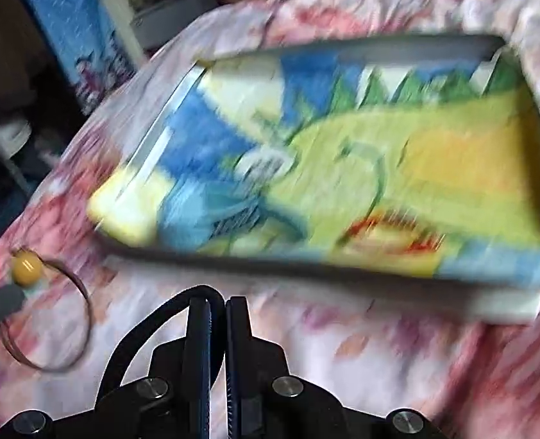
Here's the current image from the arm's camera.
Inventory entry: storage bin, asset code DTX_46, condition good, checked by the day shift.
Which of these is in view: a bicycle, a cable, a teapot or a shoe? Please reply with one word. Cable
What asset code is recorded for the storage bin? The recorded asset code is DTX_46.
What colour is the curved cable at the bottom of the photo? The curved cable is black.
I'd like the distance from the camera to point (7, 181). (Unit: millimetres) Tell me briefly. Close to 1009 mm.
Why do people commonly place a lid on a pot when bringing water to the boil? A lid traps heat and steam, so the water boils sooner.
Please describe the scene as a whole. A shallow, tray-like object with a colourful, cartoon-style picture lies on a surface with a pink and white floral pattern. In the foreground are dark mechanical parts with metal screws and a curved cable. Much of the background is blurred.
